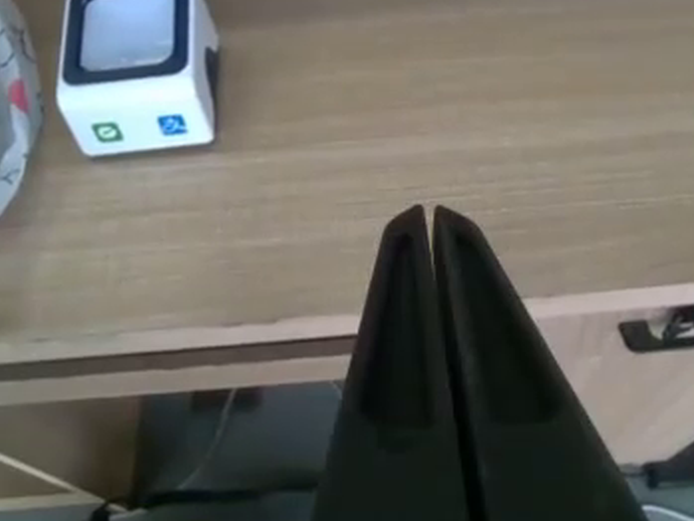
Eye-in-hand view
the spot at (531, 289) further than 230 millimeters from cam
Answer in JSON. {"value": true}
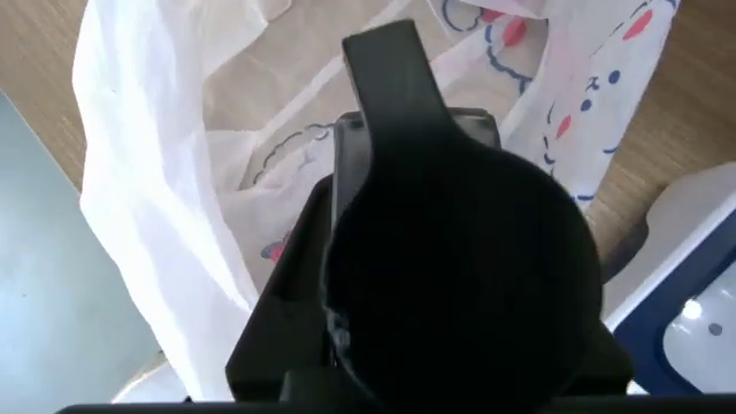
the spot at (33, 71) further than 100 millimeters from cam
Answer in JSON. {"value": true}
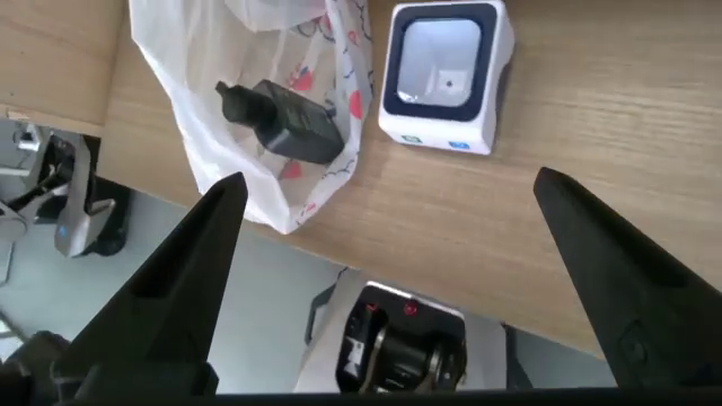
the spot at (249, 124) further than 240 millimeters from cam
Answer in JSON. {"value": true}
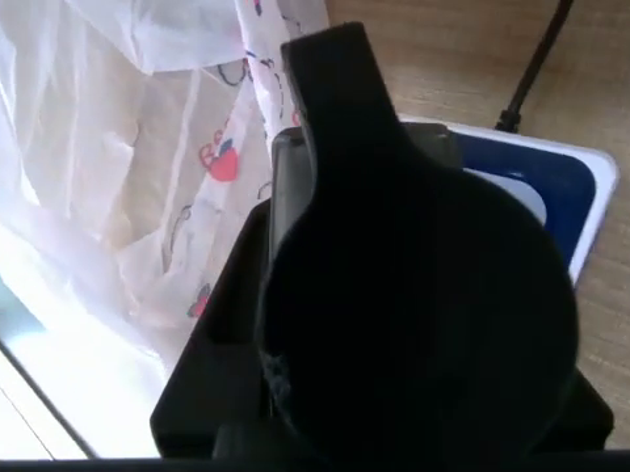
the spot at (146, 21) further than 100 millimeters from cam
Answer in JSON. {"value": true}
